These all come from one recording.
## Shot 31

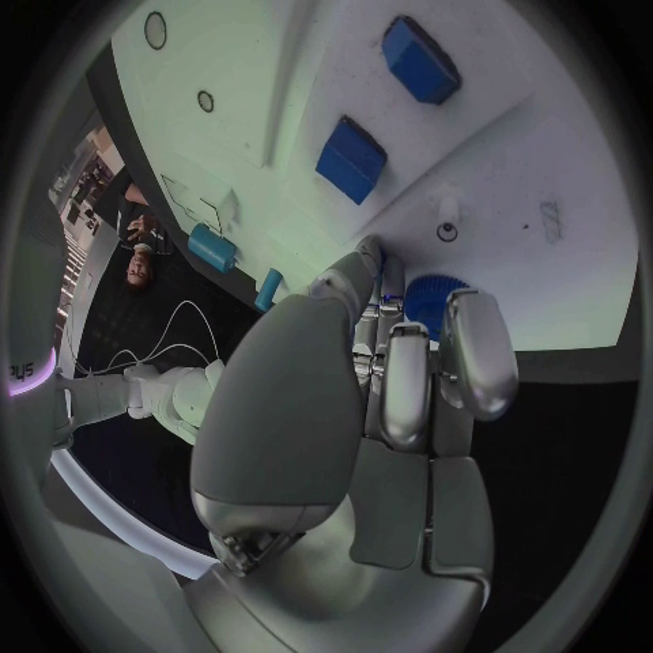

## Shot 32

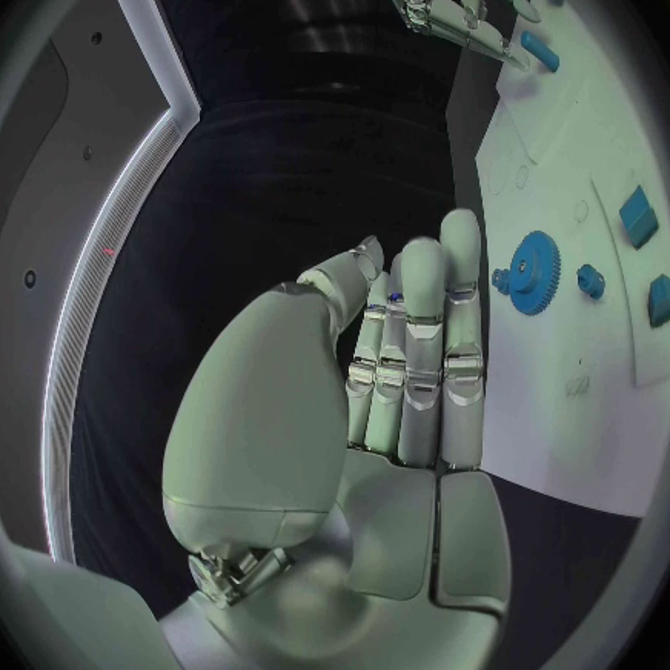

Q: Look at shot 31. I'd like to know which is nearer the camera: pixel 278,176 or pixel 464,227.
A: Pixel 464,227, by the look of it.
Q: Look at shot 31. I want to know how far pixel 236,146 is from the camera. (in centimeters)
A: It's 8.3 centimetres away.
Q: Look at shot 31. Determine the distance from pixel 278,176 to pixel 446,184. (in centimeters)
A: Somewhere around 9.8 centimetres.
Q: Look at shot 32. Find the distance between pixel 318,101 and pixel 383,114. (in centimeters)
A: They're about 32.6 centimetres apart.
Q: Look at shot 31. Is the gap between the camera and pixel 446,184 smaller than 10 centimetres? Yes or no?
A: Yes.
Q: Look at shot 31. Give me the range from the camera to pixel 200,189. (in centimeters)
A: The camera is 11.7 centimetres from pixel 200,189.
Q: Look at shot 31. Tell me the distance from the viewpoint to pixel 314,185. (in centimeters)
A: Approximately 8.8 centimetres.
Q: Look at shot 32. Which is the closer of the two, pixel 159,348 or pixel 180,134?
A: Pixel 159,348 is closer.
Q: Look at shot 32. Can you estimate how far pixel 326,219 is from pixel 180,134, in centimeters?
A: Straight line: 109.1 centimetres.
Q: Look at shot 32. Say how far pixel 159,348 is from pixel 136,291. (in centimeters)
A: Approximately 30.0 centimetres.
